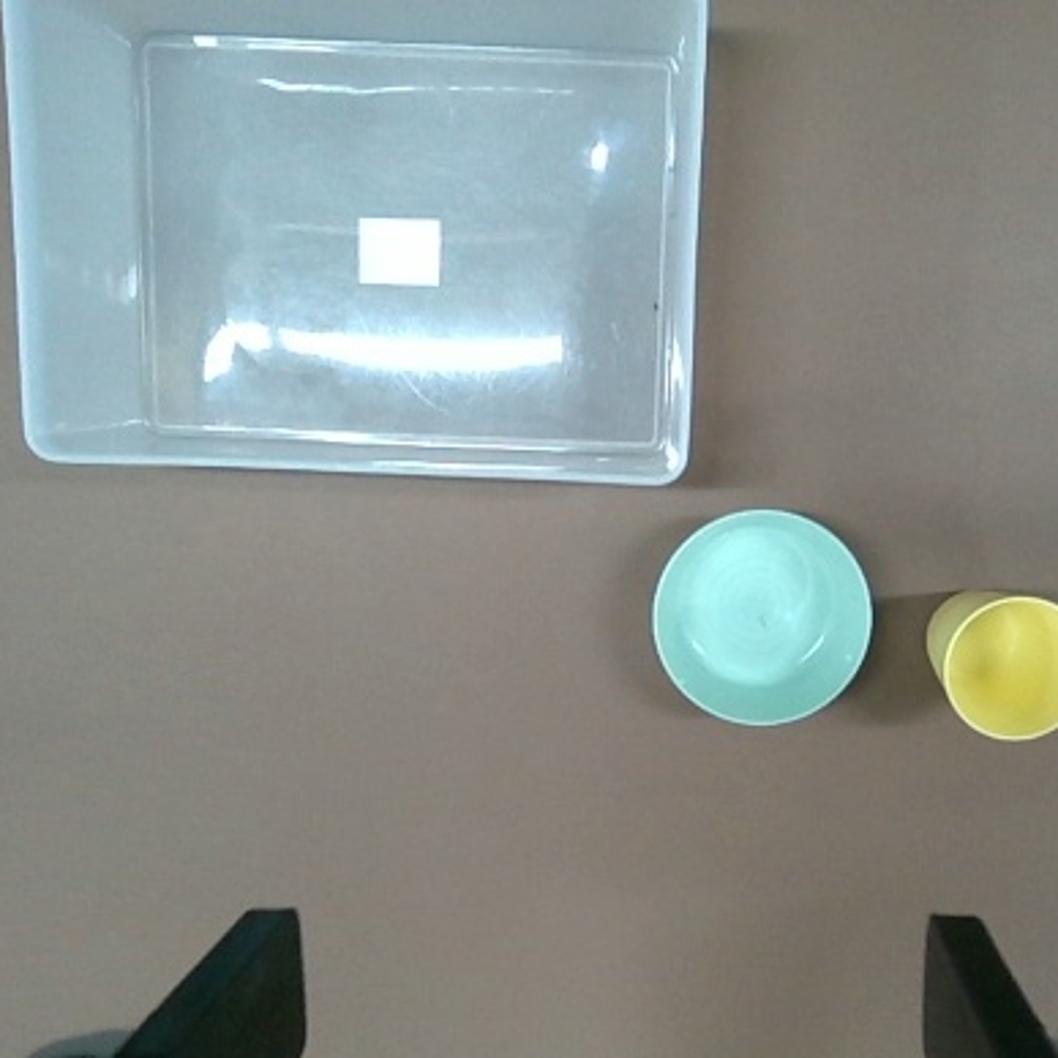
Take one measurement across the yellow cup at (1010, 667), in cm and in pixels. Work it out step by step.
Real size ~ 7.4 cm
Opposite edges: (1010, 595), (1010, 740)
Size in pixels = 740 - 595 = 145 px
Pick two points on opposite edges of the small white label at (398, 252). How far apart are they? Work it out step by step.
Real size ~ 4.6 cm
Opposite edges: (358, 252), (440, 252)
Size in pixels = 440 - 358 = 82 px
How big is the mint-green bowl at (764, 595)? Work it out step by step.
Real size ~ 12.2 cm
Opposite edges: (653, 617), (871, 617)
Size in pixels = 871 - 653 = 218 px
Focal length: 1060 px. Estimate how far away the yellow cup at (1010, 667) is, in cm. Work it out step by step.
Depth = focal length * real size / size in pixels = 1060 * 7.4 / 145 = 54.1 cm
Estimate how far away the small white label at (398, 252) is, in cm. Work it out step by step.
Depth = focal length * real size / size in pixels = 1060 * 4.6 / 82 = 59.5 cm
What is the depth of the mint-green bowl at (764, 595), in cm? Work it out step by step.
Depth = focal length * real size / size in pixels = 1060 * 12.2 / 218 = 59.3 cm
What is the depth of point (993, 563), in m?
0.613
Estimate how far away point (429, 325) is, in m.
0.592
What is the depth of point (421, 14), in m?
0.525
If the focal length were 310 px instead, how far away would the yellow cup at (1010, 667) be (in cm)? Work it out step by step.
Depth = focal length * real size / size in pixels = 310 * 7.4 / 145 = 15.8 cm
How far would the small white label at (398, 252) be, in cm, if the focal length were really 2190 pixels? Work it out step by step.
Depth = focal length * real size / size in pixels = 2190 * 4.6 / 82 = 122.9 cm
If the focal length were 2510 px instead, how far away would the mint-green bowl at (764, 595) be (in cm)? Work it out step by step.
Depth = focal length * real size / size in pixels = 2510 * 12.2 / 218 = 140.5 cm
